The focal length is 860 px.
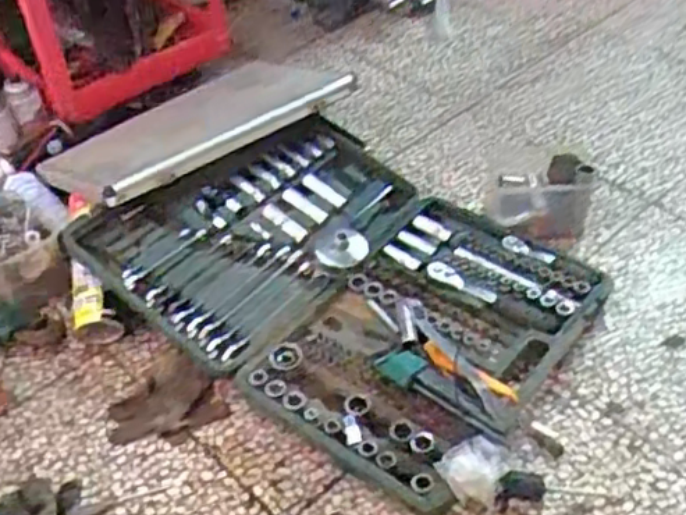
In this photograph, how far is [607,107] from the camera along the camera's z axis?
1535 mm

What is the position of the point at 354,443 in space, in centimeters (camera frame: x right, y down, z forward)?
(1.3, 22.3, 102.7)

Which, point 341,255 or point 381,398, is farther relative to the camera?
point 341,255

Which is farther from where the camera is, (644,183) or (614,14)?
(614,14)

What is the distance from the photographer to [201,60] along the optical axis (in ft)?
5.088

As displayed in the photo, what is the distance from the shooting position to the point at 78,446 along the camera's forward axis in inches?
42.88

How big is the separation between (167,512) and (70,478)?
0.136m

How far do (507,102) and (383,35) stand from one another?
1.054ft

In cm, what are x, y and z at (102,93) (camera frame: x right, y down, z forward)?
(-42.8, -29.0, 153.4)

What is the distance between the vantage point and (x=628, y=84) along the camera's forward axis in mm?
1580

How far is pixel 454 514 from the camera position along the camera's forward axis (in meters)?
0.985

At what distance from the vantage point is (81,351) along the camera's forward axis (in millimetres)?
1180

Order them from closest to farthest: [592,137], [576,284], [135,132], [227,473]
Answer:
[227,473] → [576,284] → [135,132] → [592,137]

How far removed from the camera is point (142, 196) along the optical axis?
1.204 m

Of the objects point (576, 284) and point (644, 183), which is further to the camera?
point (644, 183)

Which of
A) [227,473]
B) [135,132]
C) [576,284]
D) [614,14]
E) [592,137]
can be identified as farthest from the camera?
[614,14]

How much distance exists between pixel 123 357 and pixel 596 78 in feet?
3.259

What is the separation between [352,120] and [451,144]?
0.591ft

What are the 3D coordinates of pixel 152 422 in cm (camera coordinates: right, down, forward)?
(-24.6, 21.3, 110.5)

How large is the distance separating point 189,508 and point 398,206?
55.7 cm

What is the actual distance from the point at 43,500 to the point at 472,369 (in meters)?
0.544

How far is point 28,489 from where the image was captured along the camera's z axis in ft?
3.380

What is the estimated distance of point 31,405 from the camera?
1.134m
